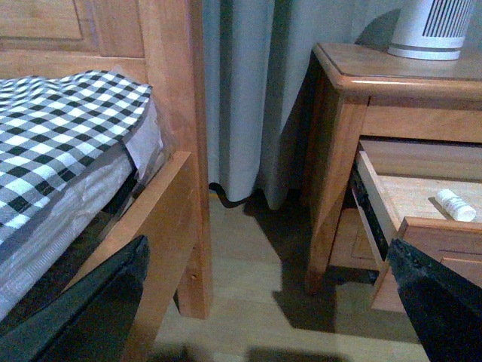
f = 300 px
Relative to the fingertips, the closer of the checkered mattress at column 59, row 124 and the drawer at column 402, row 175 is the checkered mattress.
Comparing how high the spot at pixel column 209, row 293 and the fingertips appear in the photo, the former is lower.
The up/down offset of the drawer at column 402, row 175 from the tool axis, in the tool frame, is 5.6 inches down.
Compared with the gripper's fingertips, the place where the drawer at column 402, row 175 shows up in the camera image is higher.
